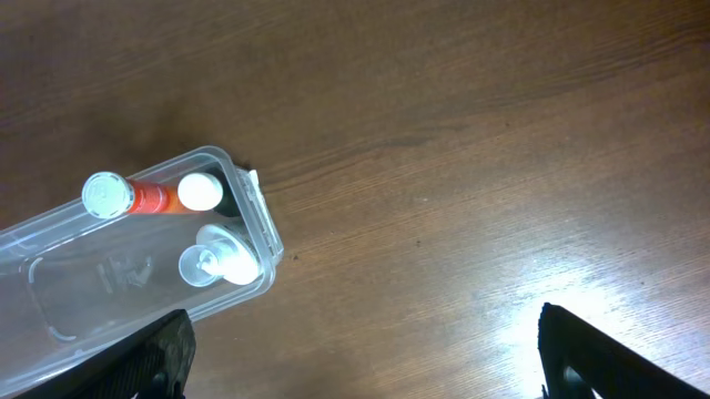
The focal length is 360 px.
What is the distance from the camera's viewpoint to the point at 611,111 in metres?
0.382

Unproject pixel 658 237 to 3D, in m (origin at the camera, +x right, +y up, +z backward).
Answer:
(0.329, -0.042, -0.382)

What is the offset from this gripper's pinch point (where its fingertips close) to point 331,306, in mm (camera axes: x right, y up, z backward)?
(-23, -85, -302)

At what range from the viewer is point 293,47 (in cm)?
39.4

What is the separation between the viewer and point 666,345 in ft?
1.263

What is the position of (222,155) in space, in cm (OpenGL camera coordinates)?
(-10.8, 3.5, -29.9)

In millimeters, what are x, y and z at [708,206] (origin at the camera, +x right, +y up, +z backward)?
(379, -9, -380)

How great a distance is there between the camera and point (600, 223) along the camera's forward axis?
15.13 inches

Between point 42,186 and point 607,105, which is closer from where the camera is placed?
point 607,105

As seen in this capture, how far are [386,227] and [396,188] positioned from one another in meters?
0.044

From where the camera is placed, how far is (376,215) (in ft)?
1.289

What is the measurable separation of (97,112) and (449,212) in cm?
41.0

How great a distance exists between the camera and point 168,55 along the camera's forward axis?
1.310ft

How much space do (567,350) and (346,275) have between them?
323 millimetres

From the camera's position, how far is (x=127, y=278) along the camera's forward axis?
0.404 m

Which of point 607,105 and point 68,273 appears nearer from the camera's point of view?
point 607,105

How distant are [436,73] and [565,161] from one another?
167 millimetres

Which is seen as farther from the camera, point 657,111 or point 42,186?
point 42,186

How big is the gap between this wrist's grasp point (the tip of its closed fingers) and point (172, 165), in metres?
0.259

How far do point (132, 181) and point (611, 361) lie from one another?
0.311 metres

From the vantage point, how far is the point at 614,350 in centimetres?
7.0

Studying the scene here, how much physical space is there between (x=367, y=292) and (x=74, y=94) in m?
0.398

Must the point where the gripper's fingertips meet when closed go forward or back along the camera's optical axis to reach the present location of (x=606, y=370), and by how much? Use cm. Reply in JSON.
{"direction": "back", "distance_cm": 2.5}

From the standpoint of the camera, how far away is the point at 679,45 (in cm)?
37.8

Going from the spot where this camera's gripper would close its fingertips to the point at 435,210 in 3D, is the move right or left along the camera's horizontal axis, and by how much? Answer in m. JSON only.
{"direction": "right", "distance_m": 0.091}
